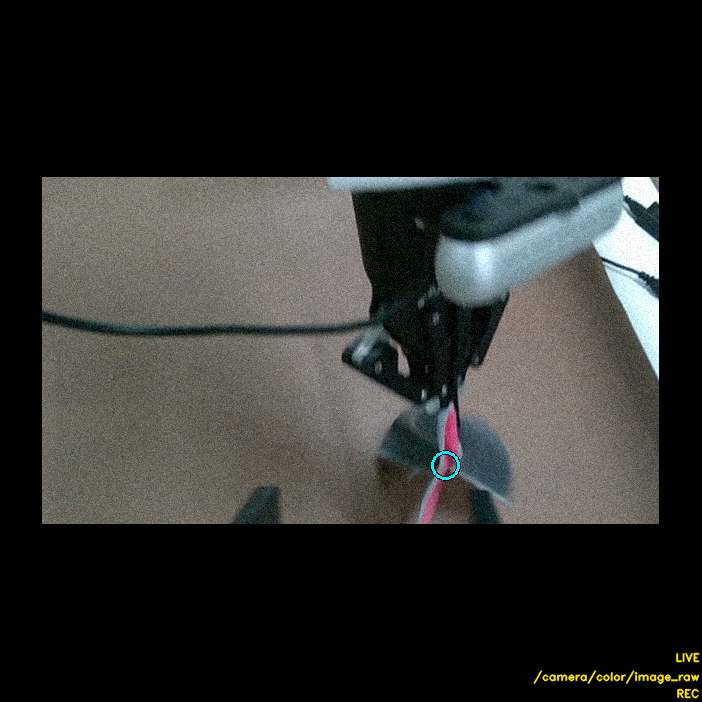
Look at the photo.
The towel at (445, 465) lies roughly 223 millimetres from the fingertips.
